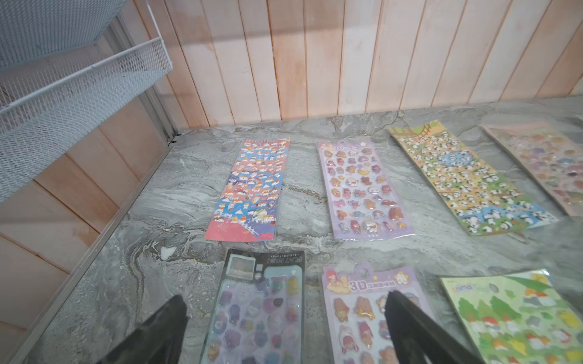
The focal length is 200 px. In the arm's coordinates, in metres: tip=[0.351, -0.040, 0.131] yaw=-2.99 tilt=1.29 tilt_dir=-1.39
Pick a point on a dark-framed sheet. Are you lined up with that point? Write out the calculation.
Dark-framed sheet: at (258, 315)
Spot straight below the gripper: (302, 356)
Gap right in the picture: about -0.041 m
Gap up in the picture: about 0.032 m
Picture right, in the arm's axes = (cos(yaw), sin(yaw)) = (cos(-2.99), sin(-2.99)) = (-0.989, -0.151)
Picture up, in the arm's axes = (-sin(yaw), cos(yaw)) = (0.151, -0.989)
Move = gap right * picture right + gap up * picture up = -0.041 * (-0.989, -0.151) + 0.032 * (0.151, -0.989) = (0.045, -0.025) m
Goal = tip + move = (0.351, -0.040) + (0.045, -0.025) = (0.396, -0.065) m
Distance to move = sqrt(0.045^2 + (-0.025)^2) = 0.051 m
Lined up (within 0.02 m)? 0.051 >= 0.02, so no
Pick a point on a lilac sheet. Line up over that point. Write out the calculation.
Lilac sheet: at (356, 318)
Spot straight below the gripper: (302, 356)
Gap right in the picture: about 0.052 m
Gap up in the picture: about 0.025 m
Picture right, in the arm's axes = (cos(yaw), sin(yaw)) = (cos(-2.99), sin(-2.99)) = (-0.989, -0.151)
Picture up, in the arm's axes = (-sin(yaw), cos(yaw)) = (0.151, -0.989)
Move = gap right * picture right + gap up * picture up = 0.052 * (-0.989, -0.151) + 0.025 * (0.151, -0.989) = (-0.048, -0.033) m
Goal = tip + move = (0.351, -0.040) + (-0.048, -0.033) = (0.303, -0.073) m
Distance to move = sqrt((-0.048)^2 + (-0.033)^2) = 0.058 m
Lined up already (within 0.02 m)? 0.058 >= 0.02, so no
